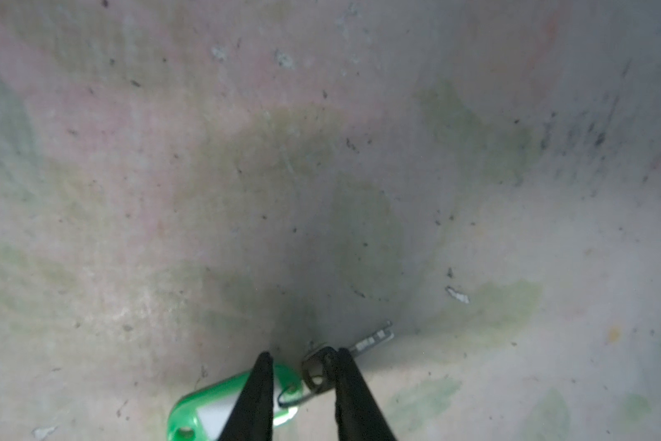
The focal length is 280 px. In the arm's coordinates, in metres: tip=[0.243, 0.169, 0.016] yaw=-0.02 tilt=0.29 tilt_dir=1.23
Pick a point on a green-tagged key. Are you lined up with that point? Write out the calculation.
Green-tagged key: pixel (370, 338)
Going straight down, the gripper lands at: (297, 350)
Gap right in the image: about 0.028 m
Gap up in the image: about 0.002 m
Image right, in the arm's axes = (cos(yaw), sin(yaw)) = (cos(-0.02), sin(-0.02)) = (1.000, -0.020)
Image up, in the arm's axes = (-sin(yaw), cos(yaw)) = (0.020, 1.000)
Move = gap right * image right + gap up * image up = 0.028 * (1.000, -0.020) + 0.002 * (0.020, 1.000) = (0.028, 0.001) m
Target = tip + move = (0.243, 0.169) + (0.028, 0.001) = (0.271, 0.170) m
Length of the move = sqrt(0.028^2 + 0.001^2) = 0.028 m
Lined up (within 0.02 m)? 0.028 >= 0.02, so no
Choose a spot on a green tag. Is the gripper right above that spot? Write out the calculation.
Green tag: pixel (199, 413)
Going straight down, the gripper lands at: (297, 350)
Gap right in the image: about -0.035 m
Gap up in the image: about -0.018 m
Image right, in the arm's axes = (cos(yaw), sin(yaw)) = (cos(-0.02), sin(-0.02)) = (1.000, -0.020)
Image up, in the arm's axes = (-sin(yaw), cos(yaw)) = (0.020, 1.000)
Move = gap right * image right + gap up * image up = -0.035 * (1.000, -0.020) + (-0.018) * (0.020, 1.000) = (-0.035, -0.017) m
Target = tip + move = (0.243, 0.169) + (-0.035, -0.017) = (0.208, 0.152) m
Length of the move = sqrt((-0.035)^2 + (-0.017)^2) = 0.039 m
Lined up (within 0.02 m)? 0.039 >= 0.02, so no
